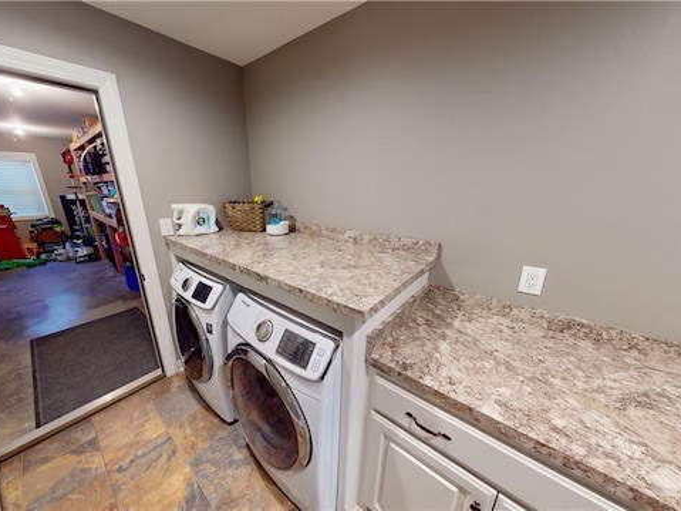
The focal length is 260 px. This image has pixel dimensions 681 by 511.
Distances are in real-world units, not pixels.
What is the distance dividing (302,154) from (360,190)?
19.4 inches

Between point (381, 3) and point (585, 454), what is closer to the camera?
point (585, 454)

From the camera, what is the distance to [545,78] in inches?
38.3

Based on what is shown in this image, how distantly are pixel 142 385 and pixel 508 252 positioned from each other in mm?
2263

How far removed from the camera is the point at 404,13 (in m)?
1.17

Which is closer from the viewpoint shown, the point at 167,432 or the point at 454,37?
the point at 454,37

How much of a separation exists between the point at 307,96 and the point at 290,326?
1.35 metres

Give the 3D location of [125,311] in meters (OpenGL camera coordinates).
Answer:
(-2.25, -0.57, -2.55)

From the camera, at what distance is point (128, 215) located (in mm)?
1420

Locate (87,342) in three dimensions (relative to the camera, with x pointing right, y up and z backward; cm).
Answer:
(-216, -73, -204)

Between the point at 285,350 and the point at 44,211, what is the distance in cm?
691

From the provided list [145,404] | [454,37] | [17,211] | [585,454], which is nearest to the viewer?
[585,454]

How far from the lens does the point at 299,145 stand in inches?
65.7

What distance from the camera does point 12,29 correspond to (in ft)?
3.15

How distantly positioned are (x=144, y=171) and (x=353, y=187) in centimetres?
121

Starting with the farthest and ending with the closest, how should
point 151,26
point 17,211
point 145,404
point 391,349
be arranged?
point 17,211 > point 145,404 > point 151,26 > point 391,349

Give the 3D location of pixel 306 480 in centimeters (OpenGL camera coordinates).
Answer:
(-15, -87, -101)

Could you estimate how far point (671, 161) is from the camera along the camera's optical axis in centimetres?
86

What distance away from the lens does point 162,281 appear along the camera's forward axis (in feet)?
5.33

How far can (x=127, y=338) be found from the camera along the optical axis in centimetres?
212

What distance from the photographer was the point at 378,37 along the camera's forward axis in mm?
1252

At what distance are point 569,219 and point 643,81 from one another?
1.39 ft

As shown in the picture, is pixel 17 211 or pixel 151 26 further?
pixel 17 211
